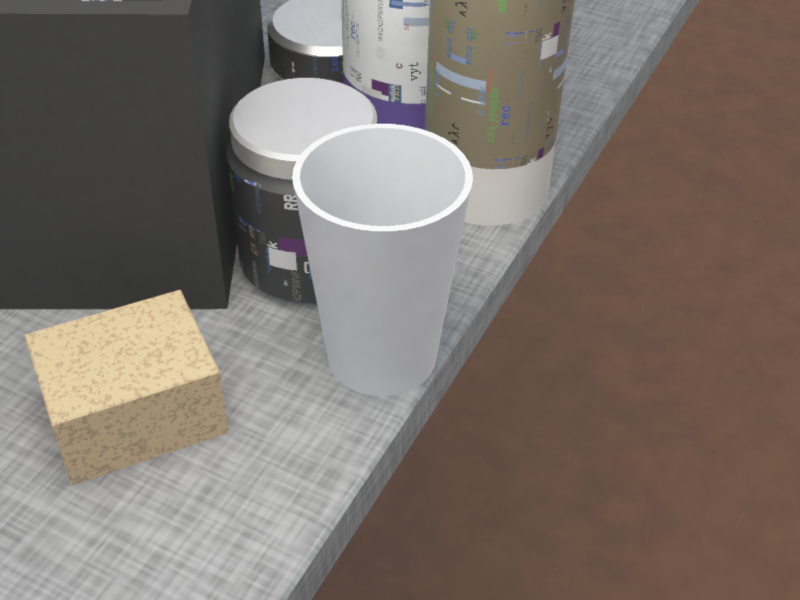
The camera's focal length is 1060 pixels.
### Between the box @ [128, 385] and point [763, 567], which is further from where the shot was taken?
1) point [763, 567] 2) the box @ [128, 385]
1) point [763, 567]

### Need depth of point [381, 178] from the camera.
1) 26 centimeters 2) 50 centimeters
2) 50 centimeters

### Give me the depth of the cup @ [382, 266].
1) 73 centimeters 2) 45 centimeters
2) 45 centimeters

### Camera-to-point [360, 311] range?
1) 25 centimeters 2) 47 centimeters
2) 47 centimeters

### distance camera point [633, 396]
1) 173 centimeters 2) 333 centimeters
1) 173 centimeters

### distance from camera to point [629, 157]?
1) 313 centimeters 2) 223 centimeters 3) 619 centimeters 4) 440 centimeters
2) 223 centimeters

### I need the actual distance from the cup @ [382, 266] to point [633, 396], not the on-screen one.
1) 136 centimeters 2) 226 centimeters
1) 136 centimeters

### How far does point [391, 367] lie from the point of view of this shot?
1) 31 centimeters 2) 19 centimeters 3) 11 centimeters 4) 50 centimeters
4) 50 centimeters

